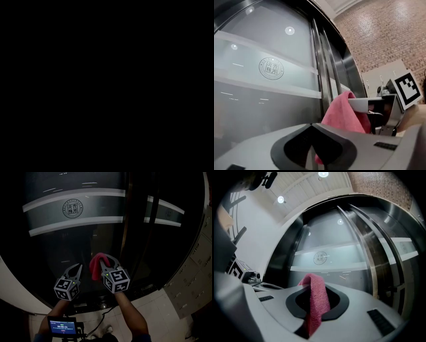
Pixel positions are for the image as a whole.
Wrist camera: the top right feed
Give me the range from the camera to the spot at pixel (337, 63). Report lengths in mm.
1179 millimeters from the camera.
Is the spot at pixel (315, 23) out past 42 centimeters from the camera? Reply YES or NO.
YES
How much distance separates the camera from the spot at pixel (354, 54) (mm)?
The camera is 2037 millimeters from the spot at pixel (354, 54).
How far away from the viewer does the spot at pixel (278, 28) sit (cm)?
39.7 centimeters, roughly.
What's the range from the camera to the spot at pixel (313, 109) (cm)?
Approximately 44.5 centimeters.
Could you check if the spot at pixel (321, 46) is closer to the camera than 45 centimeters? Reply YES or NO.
NO
